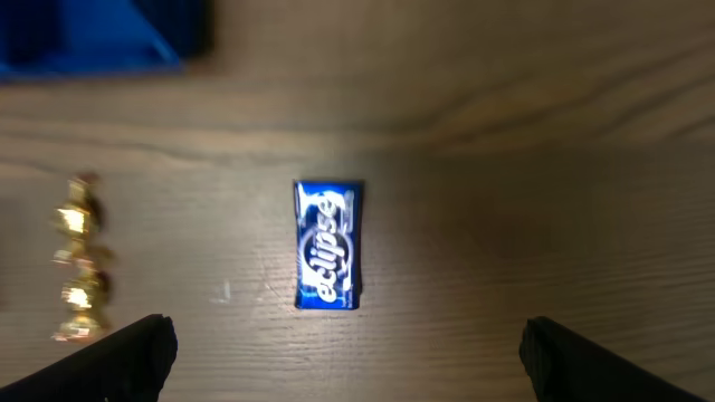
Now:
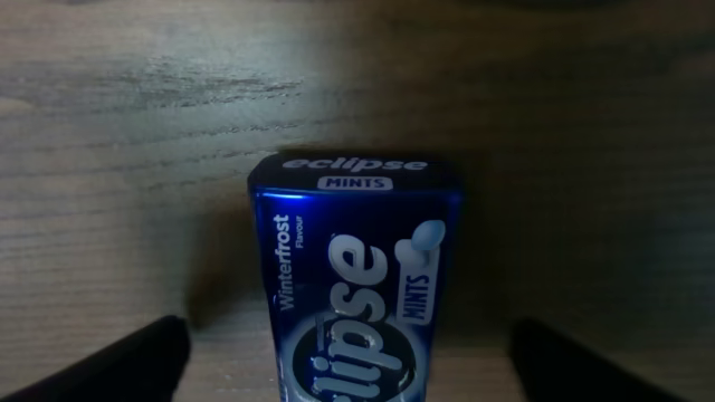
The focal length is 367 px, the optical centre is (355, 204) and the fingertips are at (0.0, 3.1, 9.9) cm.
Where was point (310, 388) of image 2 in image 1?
[308, 263]
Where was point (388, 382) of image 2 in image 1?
[339, 261]
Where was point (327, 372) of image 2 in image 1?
[316, 256]
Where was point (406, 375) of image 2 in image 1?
[346, 257]
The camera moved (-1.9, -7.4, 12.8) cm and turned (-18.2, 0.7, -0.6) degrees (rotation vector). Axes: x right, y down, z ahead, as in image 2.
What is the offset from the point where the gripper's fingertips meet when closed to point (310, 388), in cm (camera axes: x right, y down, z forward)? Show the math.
Match in image 1: (308, 263)
Lens distortion: small
Corrected for the turn = (308, 263) rotated by (18.2, -0.7, 0.6) degrees = (303, 145)
Shift in y = 145 − 388 = -243 px
Pixels from centre = 145 − 204 = -59 px
Depth = (focal length × move down − pixels from centre × move ahead) / shift = (367 × (-7.4) − (-59) × 12.8) / (-243) = (-2715.8 − (-755.2)) / (-243) = -1960.6 / (-243) = 8.1 cm
Right of the camera = (x − centre x) × depth / focal length = (310 − 355) × 8.1 / 367 = -1.0 cm
Down from the camera = (y − centre y) × depth / focal length = (388 − 204) × 8.1 / 367 = 4.1 cm
From the fingertips = (right, down, depth) − fingertips = (-1.0, 4.1, 8.1) − (0.0, 3.1, 9.9) = (-1.0, 1.0, -1.8) cm
Would closing now pinch that exact spot? yes
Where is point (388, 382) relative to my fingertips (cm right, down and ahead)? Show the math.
Match in image 1: (339, 261)
Lens distortion: small
Corrected for the turn = (339, 261) rotated by (18.2, -0.7, 0.6) degrees = (334, 143)
Shift in y = 143 − 382 = -239 px
Pixels from centre = 143 − 204 = -61 px
Depth = (focal length × move down − pixels from centre × move ahead) / shift = (367 × (-7.4) − (-61) × 12.8) / (-239) = (-2715.8 − (-780.8)) / (-239) = -1935 / (-239) = 8.1 cm
Right of the camera = (x − centre x) × depth / focal length = (388 − 355) × 8.1 / 367 = 0.7 cm
Down from the camera = (y − centre y) × depth / focal length = (382 − 204) × 8.1 / 367 = 3.9 cm
From the fingertips = (right, down, depth) − fingertips = (0.7, 3.9, 8.1) − (0.0, 3.1, 9.9) = (0.7, 0.8, -1.8) cm
Would closing now pinch that exact spot? yes
